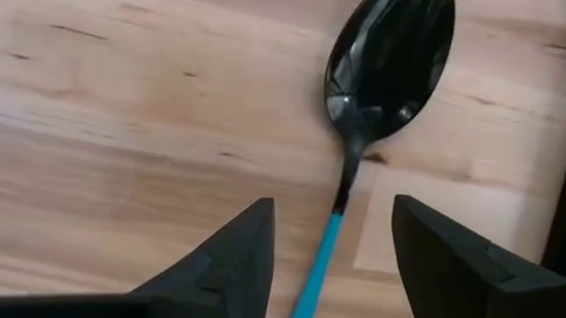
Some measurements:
Input: how far apart the point at column 162, row 34 and the spoon located at column 383, row 63
Output: 8.4 centimeters
Input: how far apart the point at column 39, row 229 and the point at column 209, row 278
Output: 11.5 centimeters
Input: how far apart the point at column 516, row 19 and the point at column 298, row 45
Output: 10.0 centimeters
Input: how far apart the point at column 540, row 210 and the point at column 120, row 49
Output: 19.6 centimeters
